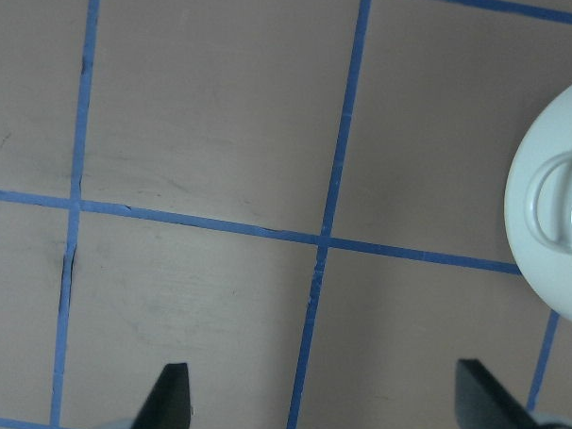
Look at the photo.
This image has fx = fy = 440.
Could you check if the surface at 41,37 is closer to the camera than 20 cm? No.
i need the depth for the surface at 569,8 The surface at 569,8 sits about 39.2 cm away.
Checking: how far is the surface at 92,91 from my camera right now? Roughly 39.9 cm.
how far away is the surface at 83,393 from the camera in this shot Roughly 44.3 cm.
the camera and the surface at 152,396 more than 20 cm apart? No.
